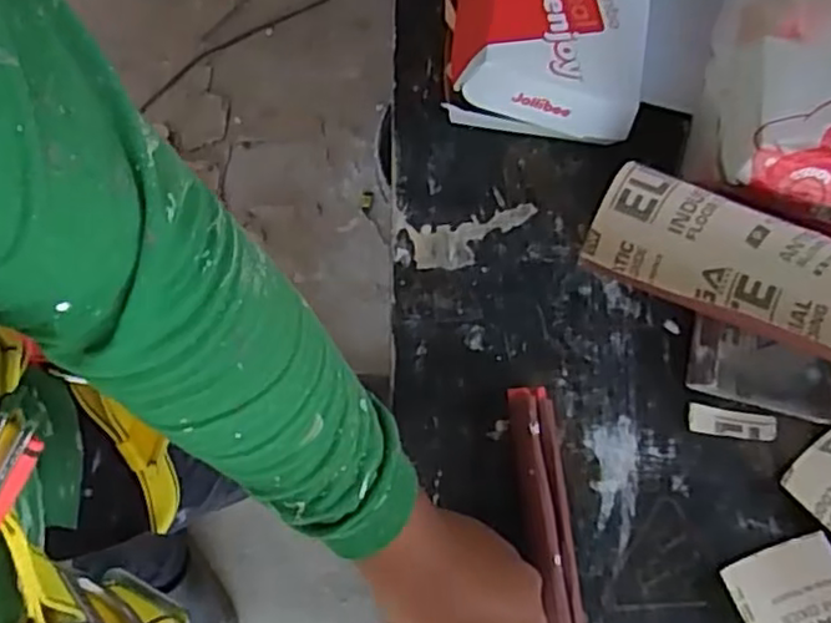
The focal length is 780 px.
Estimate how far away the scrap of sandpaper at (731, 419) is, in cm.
56.4
